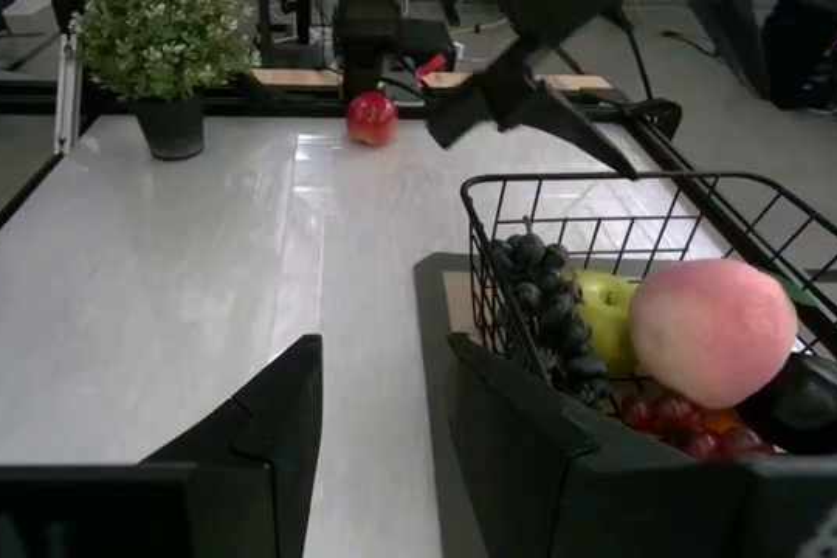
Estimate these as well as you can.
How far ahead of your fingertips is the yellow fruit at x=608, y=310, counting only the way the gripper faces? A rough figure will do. It's 20 centimeters.
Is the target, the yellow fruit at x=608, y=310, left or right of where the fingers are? Confirmed: right.
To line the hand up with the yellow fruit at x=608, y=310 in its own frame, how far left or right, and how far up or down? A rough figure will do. Move the gripper 16 centimeters right and 8 centimeters down.
